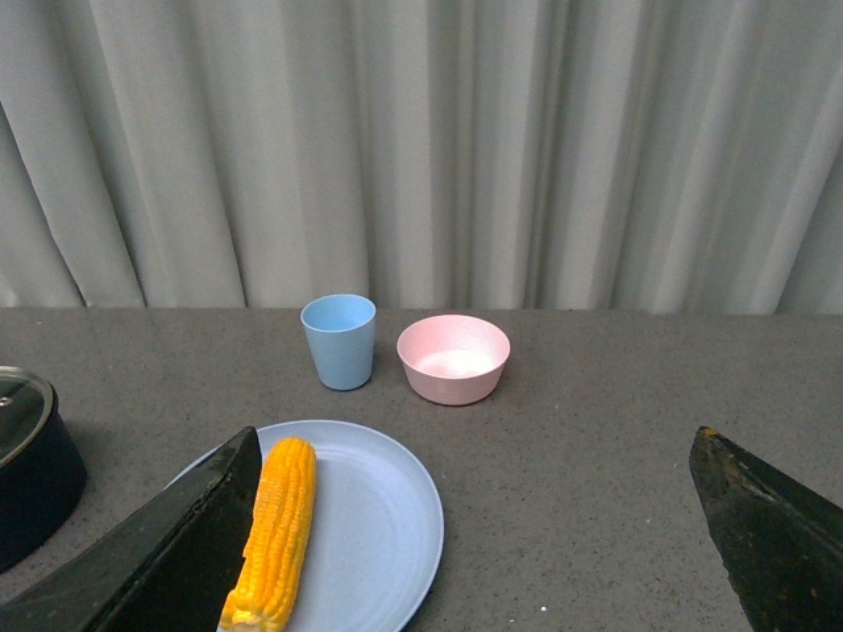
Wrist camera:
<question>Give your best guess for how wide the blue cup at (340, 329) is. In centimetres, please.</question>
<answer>Approx. 6.7 cm.</answer>
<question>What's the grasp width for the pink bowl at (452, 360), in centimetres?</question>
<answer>Approx. 10.9 cm.</answer>
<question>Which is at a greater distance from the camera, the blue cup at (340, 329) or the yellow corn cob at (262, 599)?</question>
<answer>The blue cup.</answer>
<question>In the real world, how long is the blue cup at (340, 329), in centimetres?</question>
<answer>Approx. 10.1 cm.</answer>
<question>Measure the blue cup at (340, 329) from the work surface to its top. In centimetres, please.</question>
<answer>Approx. 8.2 cm.</answer>
